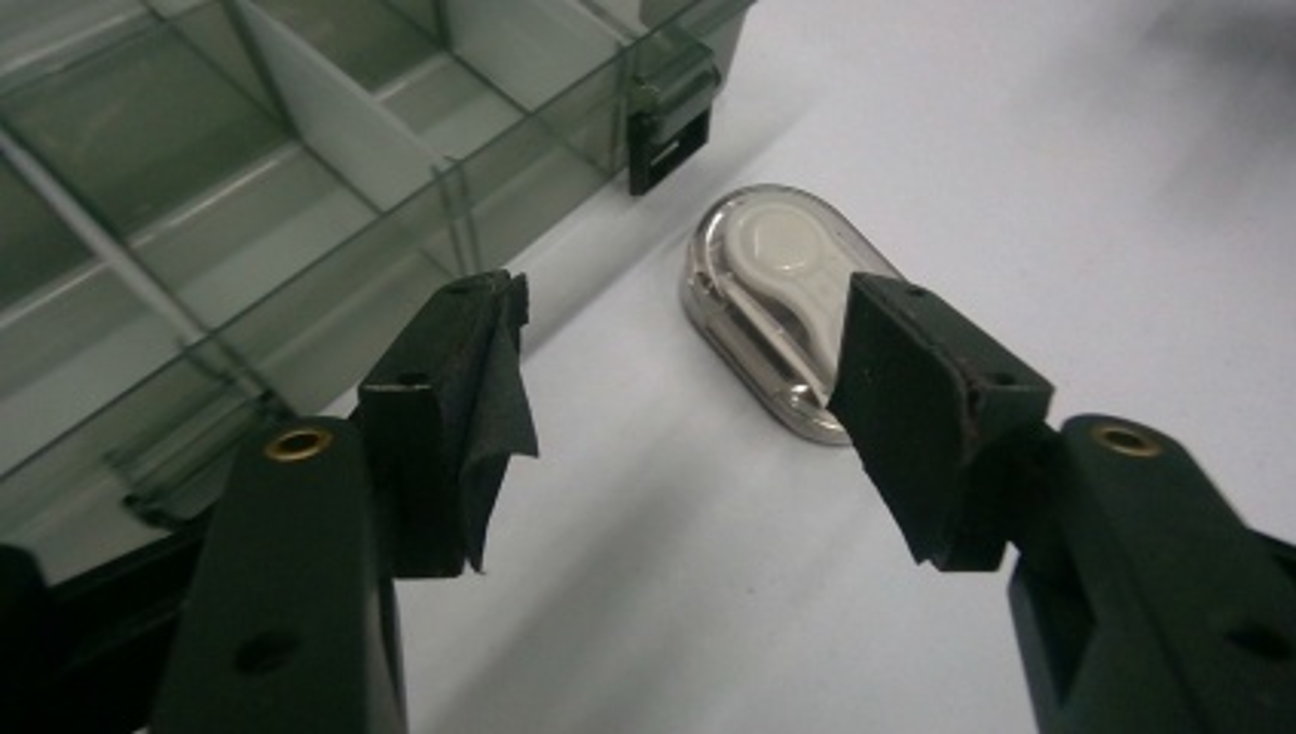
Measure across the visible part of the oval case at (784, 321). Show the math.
Actual size ≈ 4.1 cm
Edge pixels: (737, 368), (863, 243)
Size in the image = √((863 - 737)² + (368 - 243)²) = 177 px
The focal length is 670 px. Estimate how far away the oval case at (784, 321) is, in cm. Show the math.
Distance from the camera = focal length · actual size / size in the image = 670 · 4.1 / 177 = 15.5 cm
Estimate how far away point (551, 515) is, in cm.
13.8
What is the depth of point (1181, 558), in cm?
5.7
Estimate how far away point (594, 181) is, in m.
0.16
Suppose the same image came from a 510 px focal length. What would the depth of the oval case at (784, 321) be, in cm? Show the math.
Distance from the camera = focal length · actual size / size in the image = 510 · 4.1 / 177 = 11.8 cm
